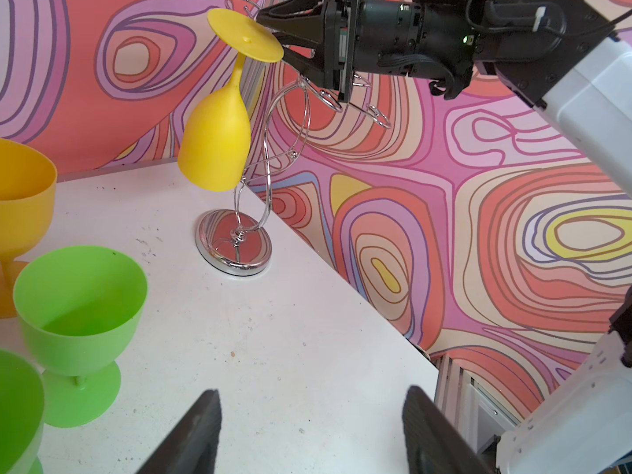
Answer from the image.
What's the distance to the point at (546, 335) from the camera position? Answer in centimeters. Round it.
About 57 cm
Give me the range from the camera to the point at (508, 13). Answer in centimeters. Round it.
About 23 cm
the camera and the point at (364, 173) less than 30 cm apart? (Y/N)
N
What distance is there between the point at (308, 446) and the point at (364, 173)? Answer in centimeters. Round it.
About 48 cm
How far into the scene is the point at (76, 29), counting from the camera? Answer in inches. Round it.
About 16 in
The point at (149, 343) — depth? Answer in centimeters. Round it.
About 38 cm
